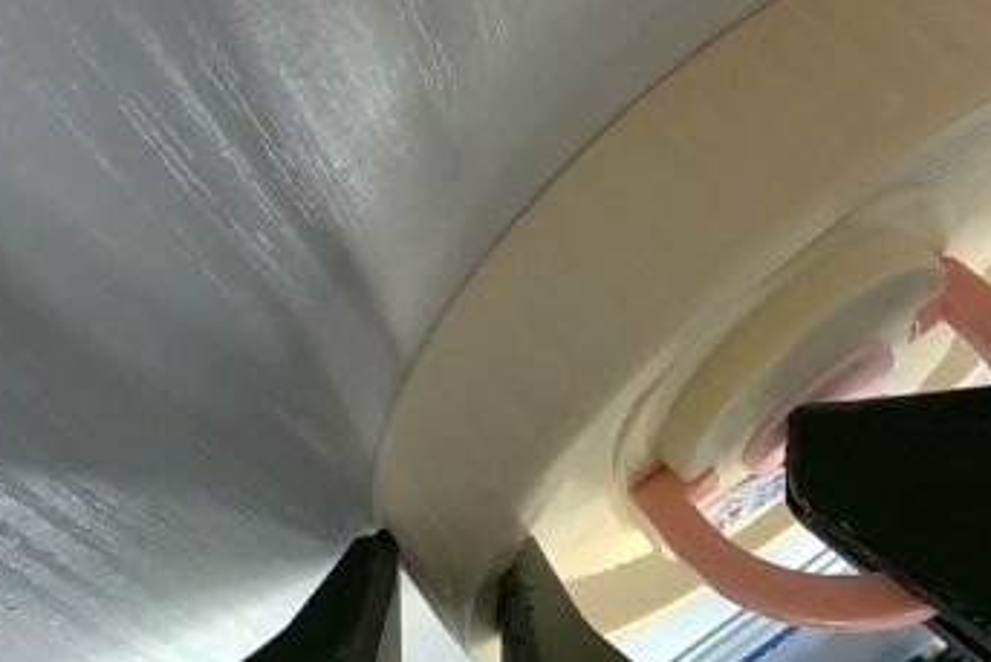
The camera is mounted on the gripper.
viewer distance to the pink handle (centimetres): 14.3
lateral correction for the pink handle: right
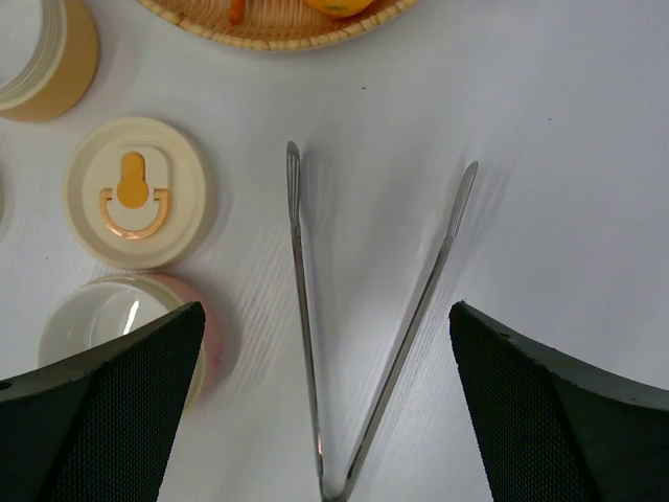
viewer distance to the woven leaf-shaped dish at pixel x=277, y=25 (centimetres): 29.7
lateral correction for the woven leaf-shaped dish: left
